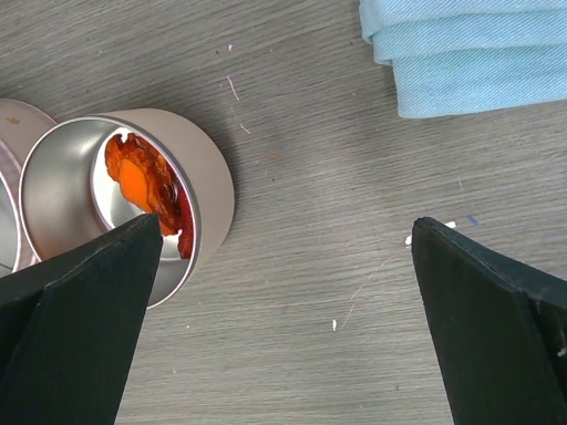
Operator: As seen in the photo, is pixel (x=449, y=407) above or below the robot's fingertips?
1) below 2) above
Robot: 1
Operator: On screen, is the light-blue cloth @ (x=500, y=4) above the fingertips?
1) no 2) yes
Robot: 2
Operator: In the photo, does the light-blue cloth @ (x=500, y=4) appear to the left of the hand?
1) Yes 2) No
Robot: 2
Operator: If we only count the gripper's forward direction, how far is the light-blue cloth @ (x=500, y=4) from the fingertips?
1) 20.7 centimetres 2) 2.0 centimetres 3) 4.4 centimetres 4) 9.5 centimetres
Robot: 4
